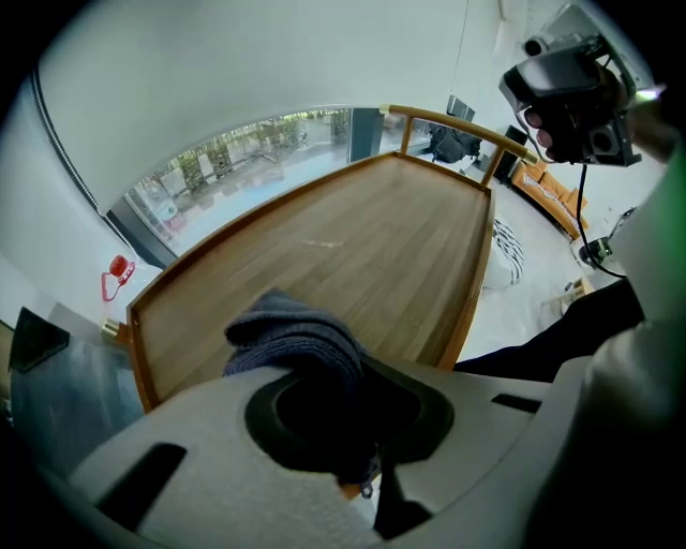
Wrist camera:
<question>what depth is the bunched cloth at column 292, row 335 at
Report lengths in centimeters.</question>
<answer>8.7 cm.</answer>
<question>Is the point at column 344, row 302 nearer than 26 cm to the camera or not?</question>
<answer>Yes.</answer>
<question>how far away is the point at column 386, row 193 from the bunched cloth at column 292, row 335
Report lengths in centimeters.</question>
<answer>27.6 cm.</answer>
<question>In this photo, does the point at column 342, row 254 lie less than 40 cm from the point the shot was taken from?</question>
<answer>Yes.</answer>
<question>dist the point at column 344, row 302 to the point at column 427, row 268, in centimeters?</question>
<answer>10.4 cm.</answer>
<question>Which has more distance from the camera: the point at column 427, row 268 or the point at column 400, row 207?</question>
<answer>The point at column 400, row 207.</answer>
<question>whats closer to the camera the point at column 278, row 383 or the point at column 348, row 196</question>
<answer>The point at column 278, row 383.</answer>
